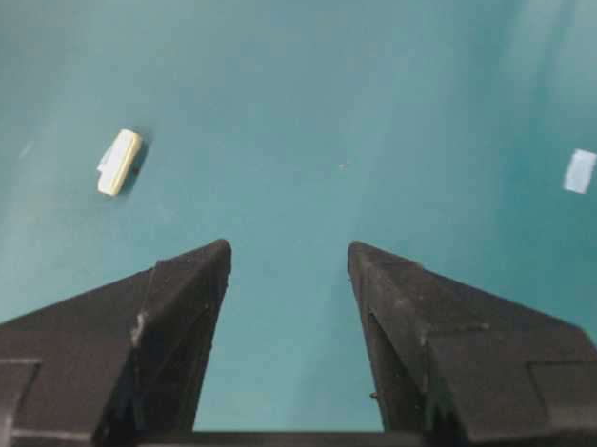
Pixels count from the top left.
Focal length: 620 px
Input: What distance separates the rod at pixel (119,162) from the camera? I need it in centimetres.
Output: 22.0
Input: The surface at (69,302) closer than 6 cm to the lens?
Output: No.
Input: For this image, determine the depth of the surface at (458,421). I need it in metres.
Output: 0.076
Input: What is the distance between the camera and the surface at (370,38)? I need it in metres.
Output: 0.242
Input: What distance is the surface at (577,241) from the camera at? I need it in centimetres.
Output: 25.5
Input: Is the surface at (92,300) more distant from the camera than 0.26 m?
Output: No.
